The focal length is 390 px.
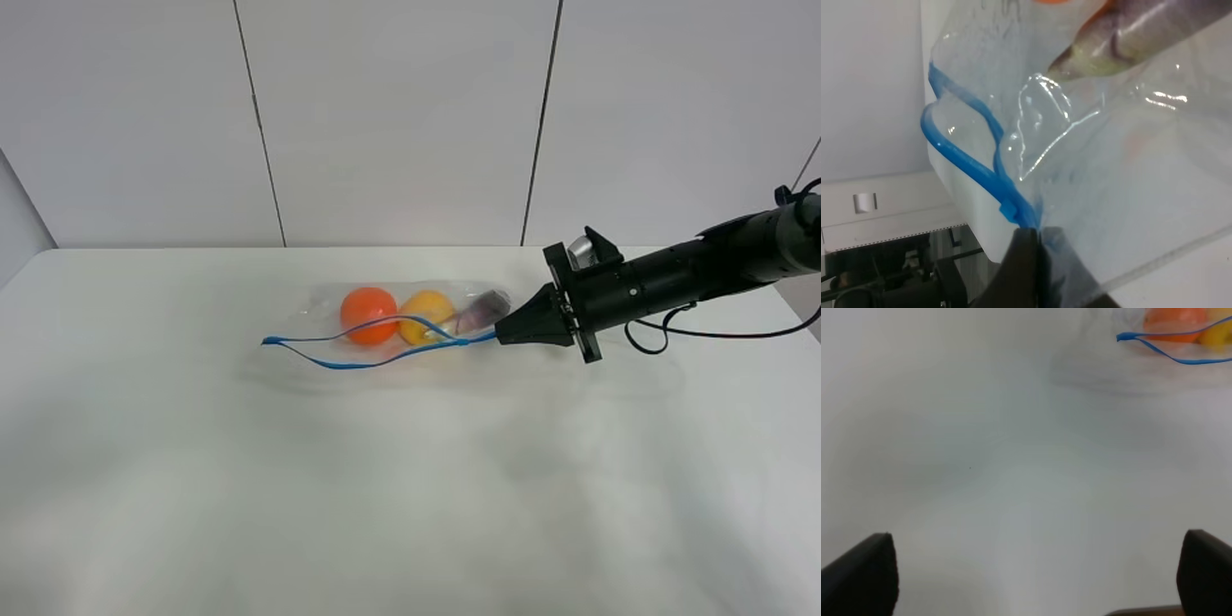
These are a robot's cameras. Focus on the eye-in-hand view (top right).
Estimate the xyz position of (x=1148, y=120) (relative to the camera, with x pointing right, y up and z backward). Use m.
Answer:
(0.080, 0.023, -0.252)

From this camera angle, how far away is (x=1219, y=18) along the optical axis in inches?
7.96

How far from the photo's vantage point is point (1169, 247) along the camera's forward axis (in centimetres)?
24.1

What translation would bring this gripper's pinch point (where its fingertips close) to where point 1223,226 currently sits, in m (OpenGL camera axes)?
(0.101, -0.007, -0.090)

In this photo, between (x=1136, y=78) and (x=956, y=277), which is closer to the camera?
(x=1136, y=78)

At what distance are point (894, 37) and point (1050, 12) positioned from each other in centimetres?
50.5

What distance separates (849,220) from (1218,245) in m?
1.298

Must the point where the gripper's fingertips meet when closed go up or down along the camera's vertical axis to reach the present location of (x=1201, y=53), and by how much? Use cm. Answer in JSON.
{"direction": "up", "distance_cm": 8.7}

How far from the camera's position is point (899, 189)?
1.325 meters

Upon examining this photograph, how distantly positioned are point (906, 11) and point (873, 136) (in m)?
0.266

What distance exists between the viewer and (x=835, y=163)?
82.1cm

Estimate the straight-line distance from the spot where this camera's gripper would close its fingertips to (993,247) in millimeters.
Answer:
409

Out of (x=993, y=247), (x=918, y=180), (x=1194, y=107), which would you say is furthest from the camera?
(x=918, y=180)

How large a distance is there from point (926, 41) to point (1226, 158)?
2.090 ft

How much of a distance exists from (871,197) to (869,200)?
0.012 meters

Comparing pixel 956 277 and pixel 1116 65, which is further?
pixel 956 277

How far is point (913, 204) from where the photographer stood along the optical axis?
138.9cm

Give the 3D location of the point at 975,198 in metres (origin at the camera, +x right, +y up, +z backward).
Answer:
(-0.073, -0.061, -0.563)

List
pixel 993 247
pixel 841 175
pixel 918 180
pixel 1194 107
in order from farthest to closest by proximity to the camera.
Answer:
pixel 918 180
pixel 841 175
pixel 993 247
pixel 1194 107

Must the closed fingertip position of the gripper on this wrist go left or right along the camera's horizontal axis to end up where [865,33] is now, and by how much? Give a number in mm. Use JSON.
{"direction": "left", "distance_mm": 301}

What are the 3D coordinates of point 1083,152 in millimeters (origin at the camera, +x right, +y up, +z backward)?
(46, 3, -305)

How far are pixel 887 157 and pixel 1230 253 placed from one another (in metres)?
0.777

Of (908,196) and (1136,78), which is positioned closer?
(1136,78)

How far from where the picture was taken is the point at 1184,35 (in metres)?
0.221

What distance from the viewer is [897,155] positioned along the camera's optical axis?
2.853 ft

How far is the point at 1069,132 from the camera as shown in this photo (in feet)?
1.049

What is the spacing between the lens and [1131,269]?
269 millimetres
